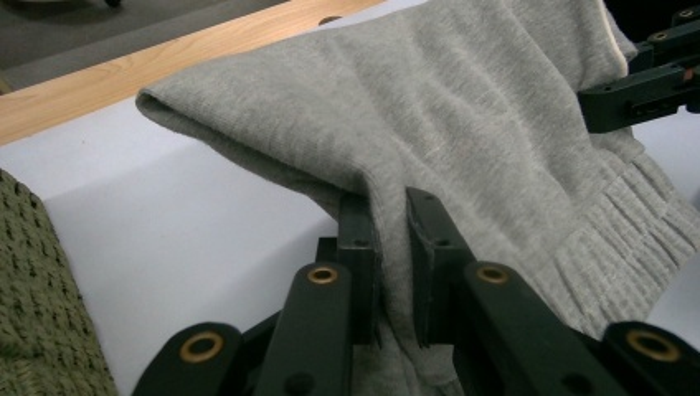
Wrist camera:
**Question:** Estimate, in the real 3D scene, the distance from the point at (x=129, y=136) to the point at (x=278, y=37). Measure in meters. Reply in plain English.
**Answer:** From the point at (x=129, y=136) to the point at (x=278, y=37) it is 0.211 m.

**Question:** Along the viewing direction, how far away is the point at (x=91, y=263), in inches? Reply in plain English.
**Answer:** The z-distance from the camera to the point at (x=91, y=263) is 9.8 in.

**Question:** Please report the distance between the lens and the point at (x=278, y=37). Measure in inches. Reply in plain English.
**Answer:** The point at (x=278, y=37) lies at roughly 16.9 in from the camera.

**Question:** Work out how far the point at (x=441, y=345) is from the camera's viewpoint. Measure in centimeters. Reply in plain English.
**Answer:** From the lens, the point at (x=441, y=345) is about 8.6 cm away.

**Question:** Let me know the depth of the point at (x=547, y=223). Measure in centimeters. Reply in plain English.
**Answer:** The distance between the lens and the point at (x=547, y=223) is 14.5 cm.

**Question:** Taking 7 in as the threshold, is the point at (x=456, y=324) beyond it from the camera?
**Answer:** Nope

